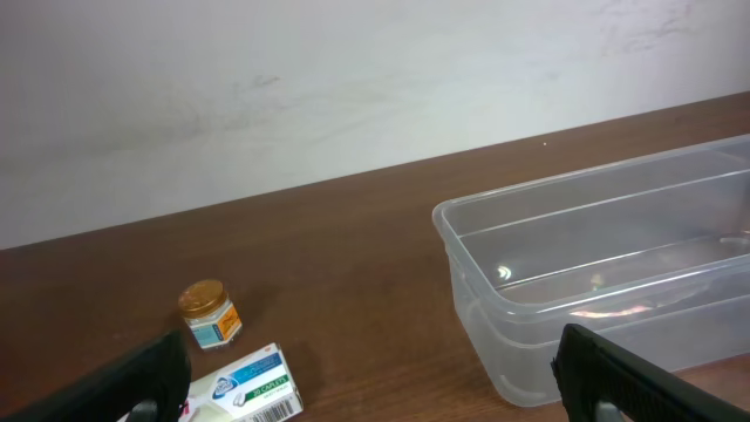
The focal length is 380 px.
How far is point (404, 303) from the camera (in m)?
0.352
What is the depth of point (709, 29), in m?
0.630
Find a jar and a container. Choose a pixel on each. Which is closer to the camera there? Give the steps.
Jar: pixel (206, 308), depth: about 31.3 cm
Container: pixel (605, 247), depth: about 34.8 cm
Compare the depths: 31.3 < 34.8
Closer: jar
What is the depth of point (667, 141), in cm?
56.3
